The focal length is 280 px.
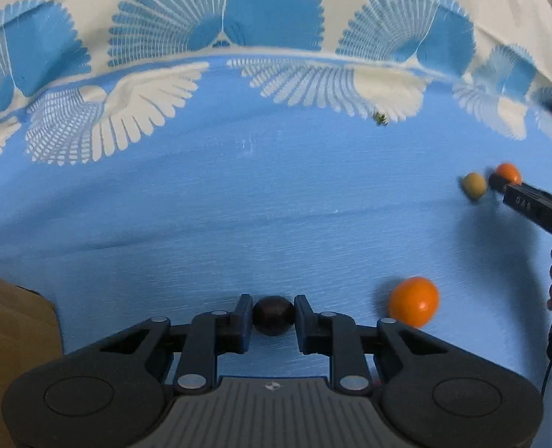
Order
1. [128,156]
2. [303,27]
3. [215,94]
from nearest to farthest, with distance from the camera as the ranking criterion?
[128,156], [215,94], [303,27]

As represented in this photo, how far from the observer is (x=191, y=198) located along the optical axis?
0.669 ft

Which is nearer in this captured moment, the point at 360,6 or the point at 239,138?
the point at 239,138

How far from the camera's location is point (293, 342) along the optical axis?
16.2 cm

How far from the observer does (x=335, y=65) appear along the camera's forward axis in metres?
0.310

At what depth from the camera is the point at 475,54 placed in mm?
327

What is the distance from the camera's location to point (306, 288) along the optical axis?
7.03 inches

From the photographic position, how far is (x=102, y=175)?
20.8cm

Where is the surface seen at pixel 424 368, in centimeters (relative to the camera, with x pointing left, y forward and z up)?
(-4.0, 5.9, -3.8)

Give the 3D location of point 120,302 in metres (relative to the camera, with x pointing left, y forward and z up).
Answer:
(0.107, 0.163, -0.053)

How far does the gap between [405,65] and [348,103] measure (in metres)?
0.182

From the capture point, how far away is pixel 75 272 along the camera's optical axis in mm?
168

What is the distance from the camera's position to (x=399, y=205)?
218mm

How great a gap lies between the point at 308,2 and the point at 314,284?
326mm

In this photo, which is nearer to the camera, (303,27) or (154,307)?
(154,307)

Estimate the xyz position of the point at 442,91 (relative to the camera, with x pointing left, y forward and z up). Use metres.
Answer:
(-0.250, 0.327, 0.203)

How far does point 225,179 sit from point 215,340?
0.153 metres

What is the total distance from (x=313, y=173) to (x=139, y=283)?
158 millimetres

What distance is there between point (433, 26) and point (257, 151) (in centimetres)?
36.3

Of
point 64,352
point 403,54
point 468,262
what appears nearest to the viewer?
point 64,352

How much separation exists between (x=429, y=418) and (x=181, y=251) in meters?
0.175

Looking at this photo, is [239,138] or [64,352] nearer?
[64,352]

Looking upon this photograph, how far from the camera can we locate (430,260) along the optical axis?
0.641 ft
